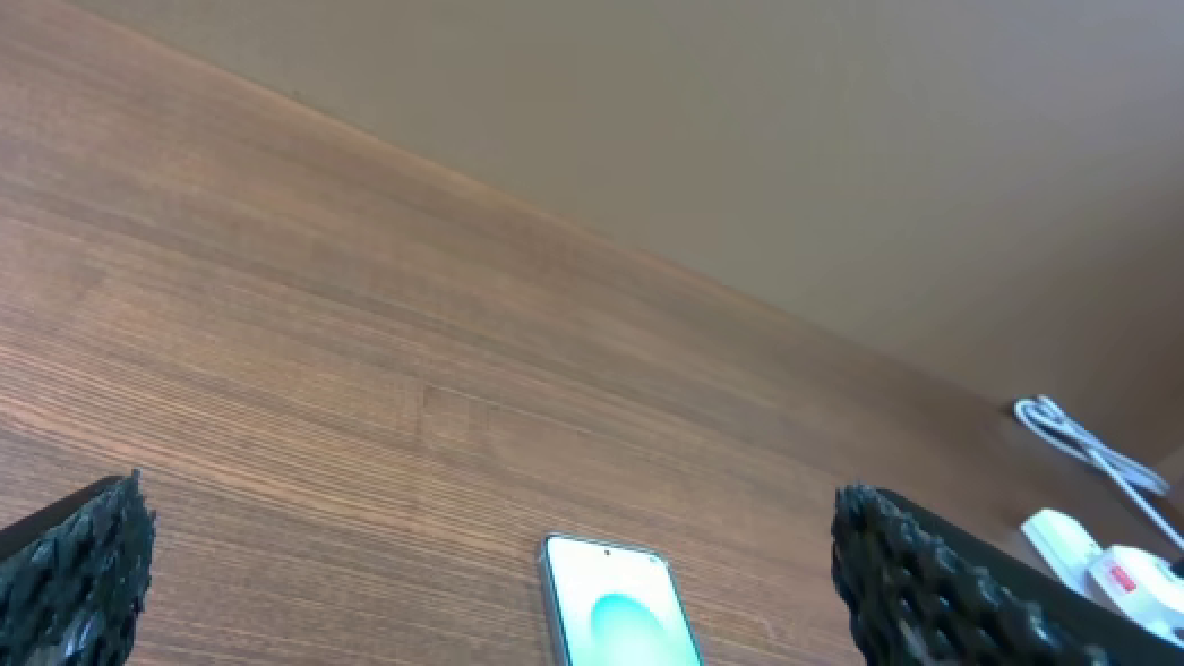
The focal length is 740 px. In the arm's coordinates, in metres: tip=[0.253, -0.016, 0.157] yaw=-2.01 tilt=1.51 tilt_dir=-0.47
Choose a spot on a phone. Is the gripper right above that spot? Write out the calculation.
Phone: at (612, 601)
Where the gripper would land: below the image
Offset right in the image ≈ 0.138 m
Offset up in the image ≈ 0.138 m
Image right, in the arm's axes = (cos(yaw), sin(yaw)) = (cos(-2.01), sin(-2.01)) = (-0.425, -0.905)
Image up, in the arm's axes = (-sin(yaw), cos(yaw)) = (0.905, -0.425)
Move = offset right × image right + offset up × image up = 0.138 × (-0.425, -0.905) + 0.138 × (0.905, -0.425) = (0.066, -0.184) m
Target = tip + move = (0.253, -0.016) + (0.066, -0.184) = (0.319, -0.200) m
Distance to move = √(0.066² + (-0.184)²) = 0.195 m
Lined up (within 0.02 m)? 0.195 ≥ 0.02, so no
